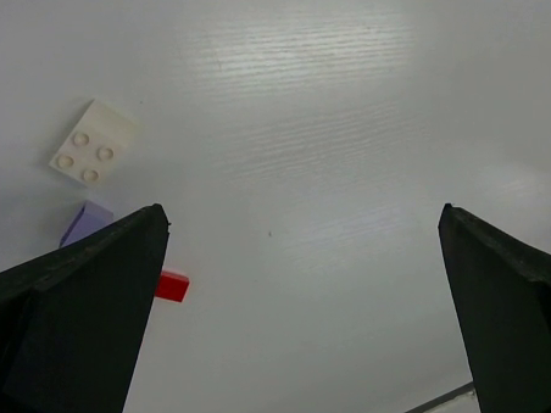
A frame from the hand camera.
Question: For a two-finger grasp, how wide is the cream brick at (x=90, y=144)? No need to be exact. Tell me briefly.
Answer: Probably around 32 mm.

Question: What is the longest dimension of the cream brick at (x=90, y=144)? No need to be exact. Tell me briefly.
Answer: Roughly 50 mm at its longest.

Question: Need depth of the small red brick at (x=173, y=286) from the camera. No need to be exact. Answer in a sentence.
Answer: The depth is 333 mm.

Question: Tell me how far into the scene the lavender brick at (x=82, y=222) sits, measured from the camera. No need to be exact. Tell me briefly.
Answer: Estimated at 285 mm.

